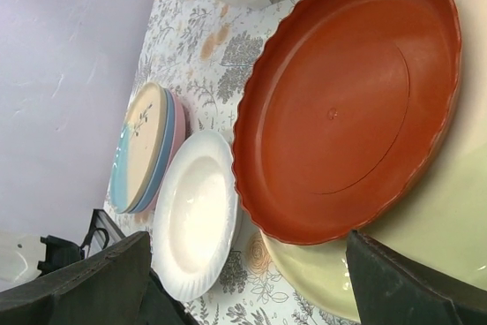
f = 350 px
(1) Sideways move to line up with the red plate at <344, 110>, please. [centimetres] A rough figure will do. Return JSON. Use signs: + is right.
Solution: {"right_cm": 6}
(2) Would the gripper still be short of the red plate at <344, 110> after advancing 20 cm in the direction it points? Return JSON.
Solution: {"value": false}
